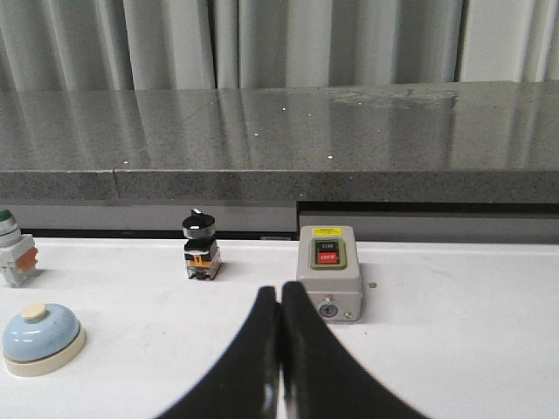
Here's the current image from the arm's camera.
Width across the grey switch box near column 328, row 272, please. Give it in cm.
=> Probably around 5.5 centimeters.
